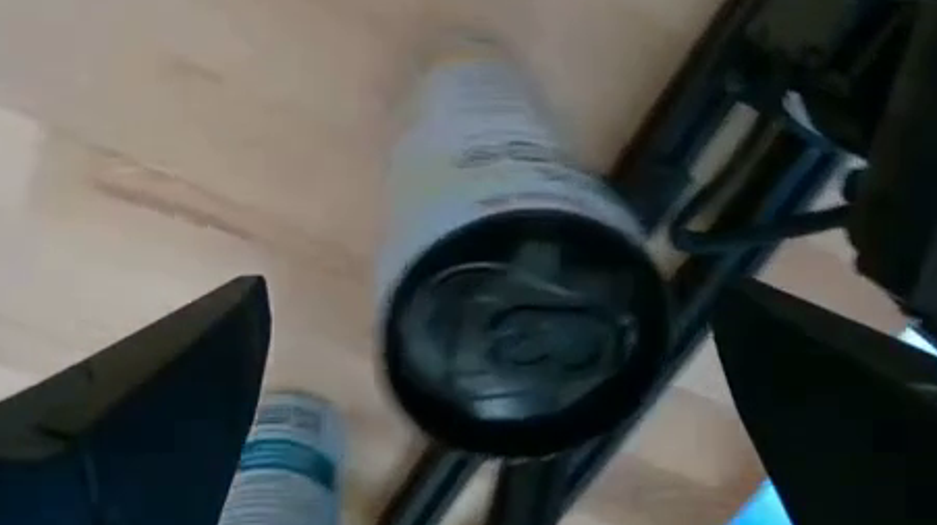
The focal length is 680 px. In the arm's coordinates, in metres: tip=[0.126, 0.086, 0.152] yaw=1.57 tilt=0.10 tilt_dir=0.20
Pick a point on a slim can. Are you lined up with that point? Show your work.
Slim can: at (516, 270)
Spot straight below the gripper: (499, 277)
Gap right in the image ≈ 0.003 m
Gap up in the image ≈ 0.001 m
Image right, in the arm's axes = (cos(yaw), sin(yaw)) = (cos(1.57), sin(1.57)) = (0.001, 1.000)
Image up, in the arm's axes = (-sin(yaw), cos(yaw)) = (-1.000, 0.001)
Move = gap right × image right + gap up × image up = 0.003 × (0.001, 1.000) + 0.001 × (-1.000, 0.001) = (-0.001, 0.003) m
Goal = tip + move = (0.126, 0.086) + (-0.001, 0.003) = (0.125, 0.089) m
Length of the move = √((-0.001)² + 0.003²) = 0.003 m
Lined up (within 0.02 m)? 0.003 < 0.02, so yes
